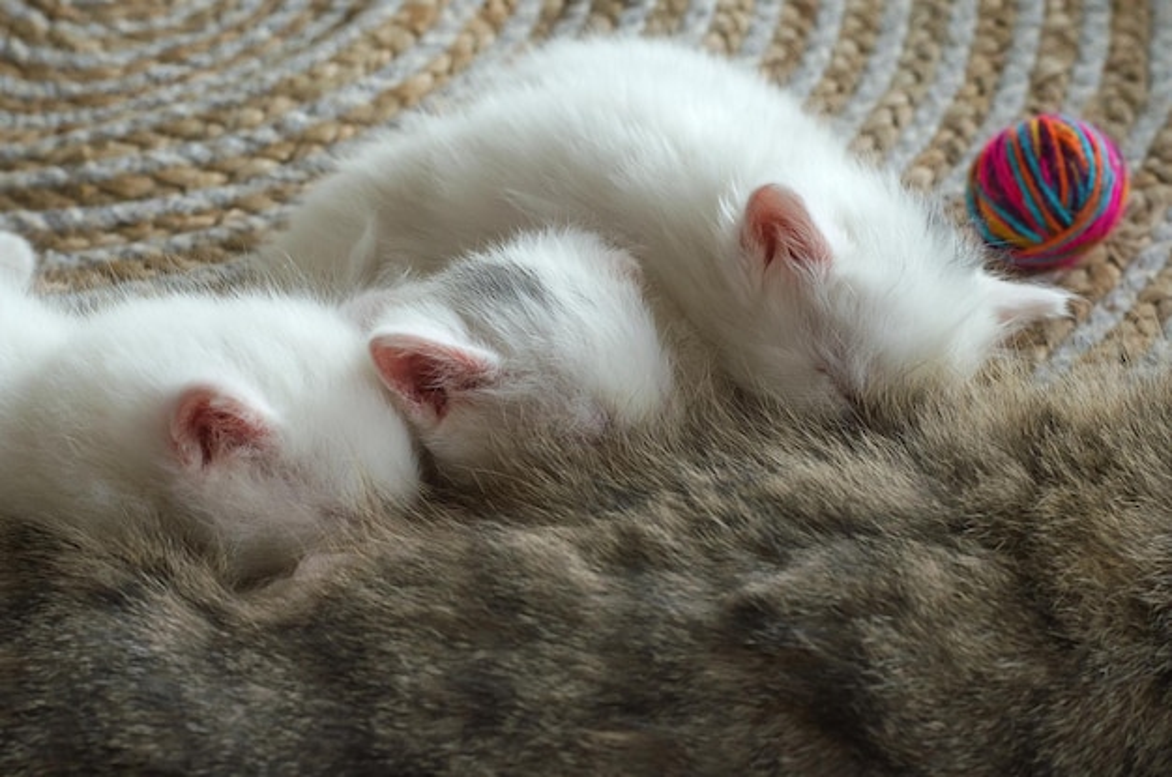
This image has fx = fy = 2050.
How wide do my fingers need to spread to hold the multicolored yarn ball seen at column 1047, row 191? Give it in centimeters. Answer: I'd say 3.9 cm.
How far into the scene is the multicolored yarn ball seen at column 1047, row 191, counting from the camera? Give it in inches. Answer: Somewhere near 19.8 in.
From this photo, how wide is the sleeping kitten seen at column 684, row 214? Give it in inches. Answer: 3.1 in, roughly.
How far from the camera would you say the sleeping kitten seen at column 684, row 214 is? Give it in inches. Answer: Maybe 19.1 in.
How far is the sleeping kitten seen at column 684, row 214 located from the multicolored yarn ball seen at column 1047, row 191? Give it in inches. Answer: That's roughly 3.6 in.
